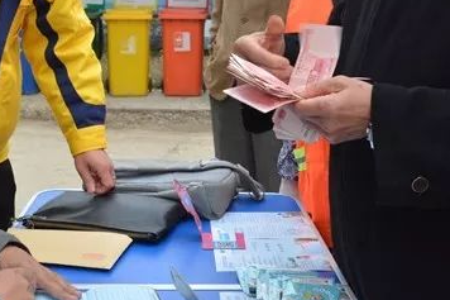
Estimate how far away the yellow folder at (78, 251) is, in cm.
192.8
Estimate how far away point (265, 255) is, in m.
1.982
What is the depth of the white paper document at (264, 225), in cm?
224.8
